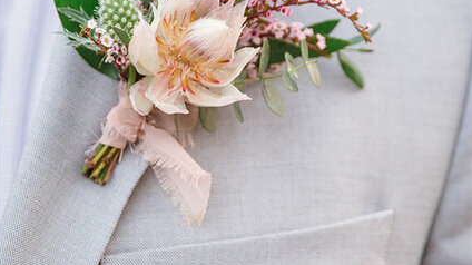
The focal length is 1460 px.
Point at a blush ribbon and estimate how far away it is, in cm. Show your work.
Location: (160, 156)
Edge pixels: (117, 102), (207, 206)
Apparent span = sqrt((207 - 117)^2 + (206 - 102)^2) = 138 px
Actual span: about 4.8 cm
Distance from the camera = focal length * actual span / apparent span = 1460 * 4.8 / 138 = 50.8 cm
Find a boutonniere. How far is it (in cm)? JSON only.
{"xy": [198, 23], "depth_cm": 49.0}
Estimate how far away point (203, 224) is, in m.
0.517
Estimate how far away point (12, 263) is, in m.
0.491
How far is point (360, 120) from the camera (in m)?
0.538
